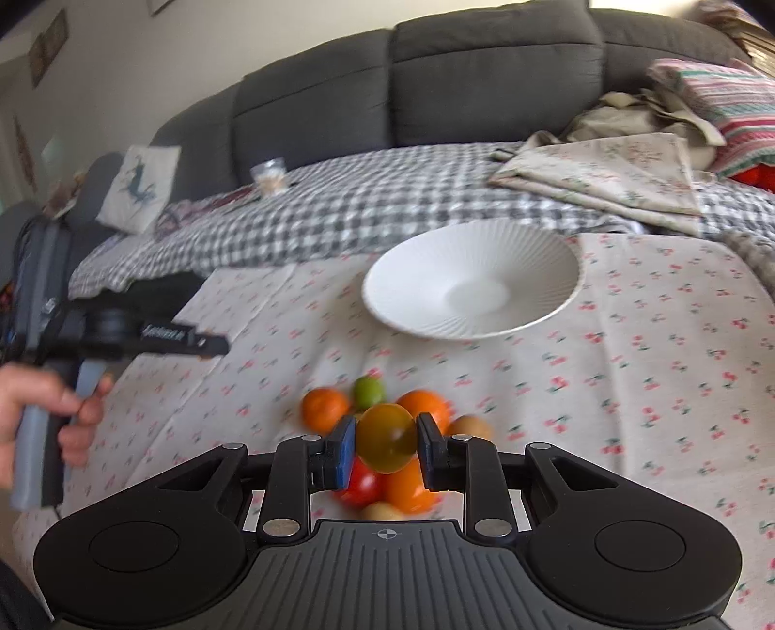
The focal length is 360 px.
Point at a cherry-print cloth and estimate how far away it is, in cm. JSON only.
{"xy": [652, 377], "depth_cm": 22.7}
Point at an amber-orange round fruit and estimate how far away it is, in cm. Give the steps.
Position in the image: (324, 405)
Edge pixels: (306, 426), (338, 390)
Size in the image = sqrt((338 - 306)^2 + (426 - 390)^2) = 48 px
True size: about 3.7 cm
Depth = focal length * true size / size in the image = 360 * 3.7 / 48 = 27.8 cm
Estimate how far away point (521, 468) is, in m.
0.086
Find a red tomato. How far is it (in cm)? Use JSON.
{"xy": [367, 486], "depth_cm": 20.5}
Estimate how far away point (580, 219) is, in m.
0.393
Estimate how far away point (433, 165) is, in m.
0.630
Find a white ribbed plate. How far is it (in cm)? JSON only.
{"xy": [496, 276], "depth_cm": 37.8}
